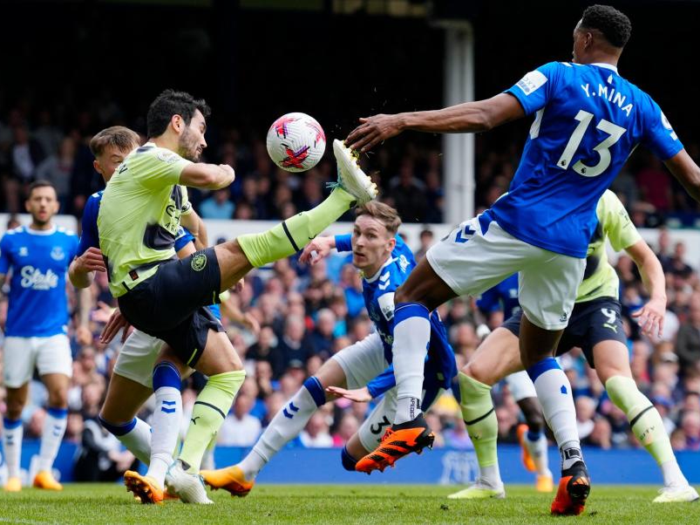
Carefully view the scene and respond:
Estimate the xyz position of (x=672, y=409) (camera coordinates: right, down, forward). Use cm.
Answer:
(410, 187, 1542)

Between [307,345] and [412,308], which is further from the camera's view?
[307,345]

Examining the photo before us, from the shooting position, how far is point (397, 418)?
244 inches

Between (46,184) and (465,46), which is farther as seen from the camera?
(465,46)

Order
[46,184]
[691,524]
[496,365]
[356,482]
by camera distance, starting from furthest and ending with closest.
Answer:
[356,482] → [46,184] → [496,365] → [691,524]

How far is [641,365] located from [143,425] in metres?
9.31

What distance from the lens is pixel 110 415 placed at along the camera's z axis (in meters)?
7.53

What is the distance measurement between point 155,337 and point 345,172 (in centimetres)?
166

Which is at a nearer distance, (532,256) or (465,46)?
(532,256)

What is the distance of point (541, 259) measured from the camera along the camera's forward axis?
622 cm

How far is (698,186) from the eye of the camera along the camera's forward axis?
654 centimetres

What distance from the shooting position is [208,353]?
7.00 m

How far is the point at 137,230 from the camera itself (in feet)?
21.8

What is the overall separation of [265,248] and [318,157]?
2.39ft

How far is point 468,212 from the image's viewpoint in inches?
684

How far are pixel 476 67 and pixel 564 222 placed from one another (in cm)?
1576

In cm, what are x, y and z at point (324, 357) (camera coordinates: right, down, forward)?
(-30, 114, 1462)

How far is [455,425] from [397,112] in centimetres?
855

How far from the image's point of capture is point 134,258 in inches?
260

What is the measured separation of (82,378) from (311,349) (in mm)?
2869

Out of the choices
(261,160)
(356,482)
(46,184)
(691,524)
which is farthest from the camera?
(261,160)

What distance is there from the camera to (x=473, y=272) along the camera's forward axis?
623 centimetres

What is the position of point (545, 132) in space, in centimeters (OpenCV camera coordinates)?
(100, -66, 622)
